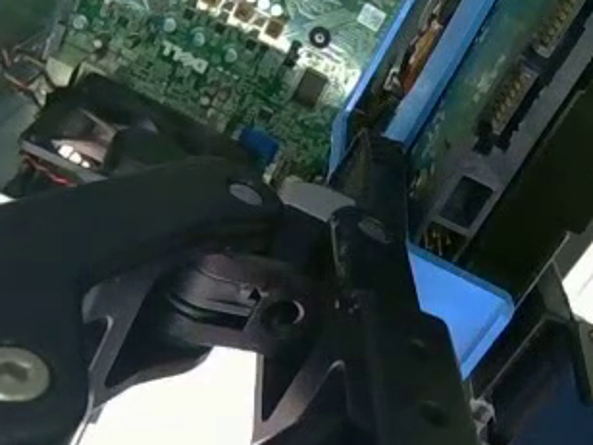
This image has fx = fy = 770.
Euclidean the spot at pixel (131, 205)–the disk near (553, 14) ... 6.6 centimeters
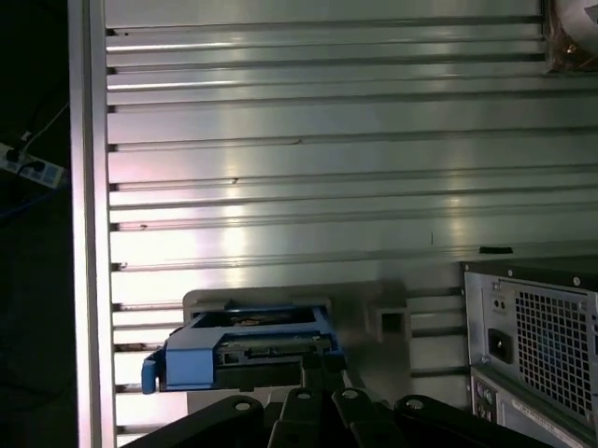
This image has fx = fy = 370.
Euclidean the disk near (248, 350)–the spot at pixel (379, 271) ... 19.5 centimeters
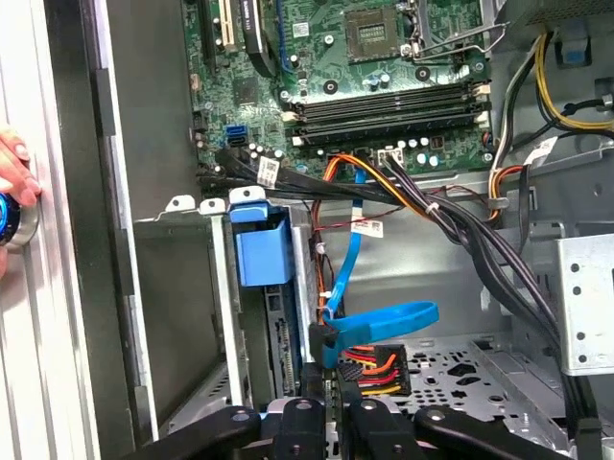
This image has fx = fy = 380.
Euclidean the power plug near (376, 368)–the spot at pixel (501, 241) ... 11.7 centimeters
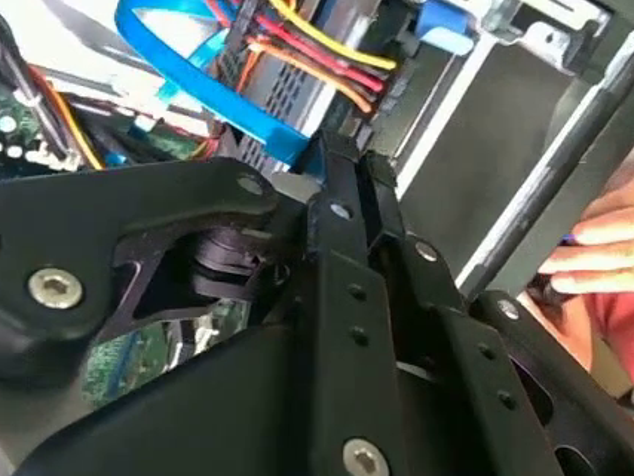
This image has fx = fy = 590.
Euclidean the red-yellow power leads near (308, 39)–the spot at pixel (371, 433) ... 12.8 centimeters
